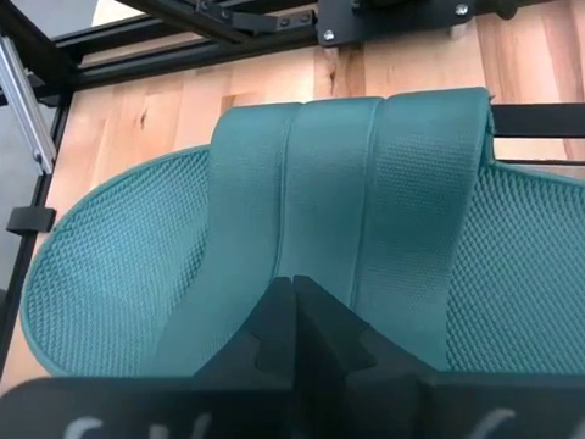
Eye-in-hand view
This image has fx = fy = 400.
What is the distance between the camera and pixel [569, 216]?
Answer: 0.129 meters
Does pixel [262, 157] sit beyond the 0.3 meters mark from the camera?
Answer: no
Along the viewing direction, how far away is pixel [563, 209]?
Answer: 0.129 meters
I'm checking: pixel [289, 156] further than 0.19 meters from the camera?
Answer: no
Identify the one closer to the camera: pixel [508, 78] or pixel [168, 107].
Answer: pixel [508, 78]
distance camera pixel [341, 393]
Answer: 0.062 meters
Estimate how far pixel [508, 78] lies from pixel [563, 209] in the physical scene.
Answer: 0.193 meters
